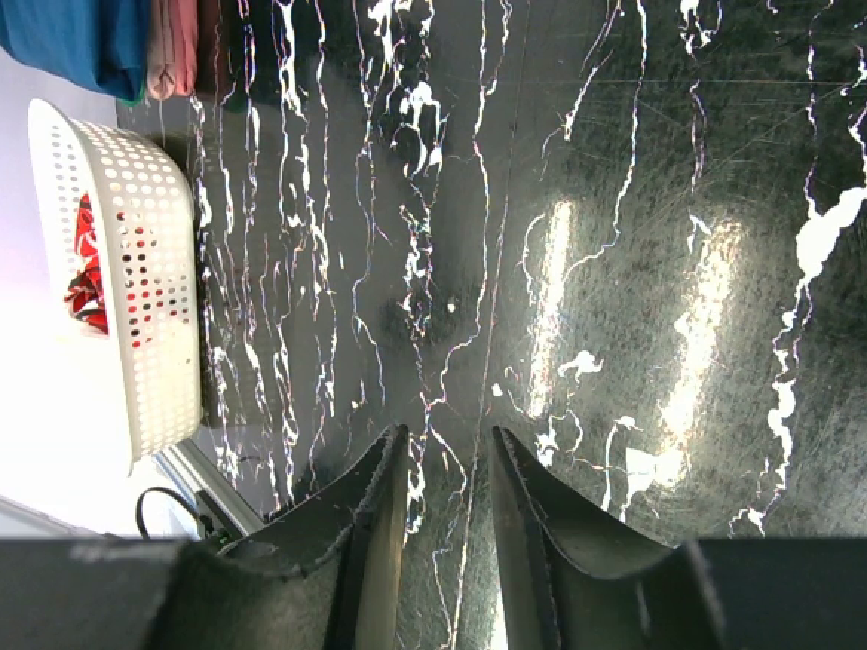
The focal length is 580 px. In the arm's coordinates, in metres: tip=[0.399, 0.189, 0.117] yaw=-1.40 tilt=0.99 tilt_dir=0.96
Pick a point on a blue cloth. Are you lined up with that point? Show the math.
Blue cloth: at (89, 43)
Spot straight below the gripper: (657, 366)
Offset right in the picture ~ -0.377 m
Offset up in the picture ~ 0.174 m
Picture right, in the arm's axes = (cos(yaw), sin(yaw)) = (cos(-1.40), sin(-1.40)) = (0.170, -0.985)
Picture up, in the arm's axes = (-sin(yaw), cos(yaw)) = (0.985, 0.170)
Move = offset right * picture right + offset up * picture up = -0.377 * (0.170, -0.985) + 0.174 * (0.985, 0.170) = (0.107, 0.401) m
Goal = tip + move = (0.399, 0.189) + (0.107, 0.401) = (0.506, 0.590) m
Distance to move = sqrt(0.107**2 + 0.401**2) = 0.415 m
Lined up (within 0.02 m)? 0.415 >= 0.02, so no
